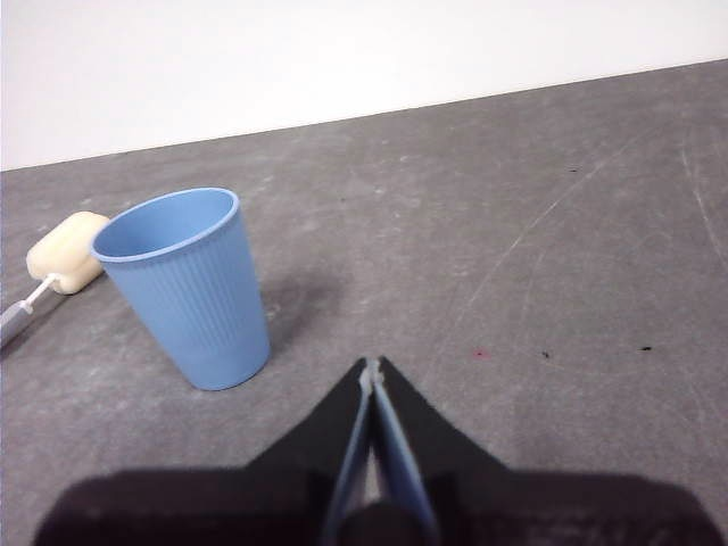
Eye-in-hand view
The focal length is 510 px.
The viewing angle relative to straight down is 58°.
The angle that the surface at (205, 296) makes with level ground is 85°.
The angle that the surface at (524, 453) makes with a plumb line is 90°.
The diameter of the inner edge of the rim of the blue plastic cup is 73 mm.
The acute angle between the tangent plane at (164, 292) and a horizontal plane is 84°.
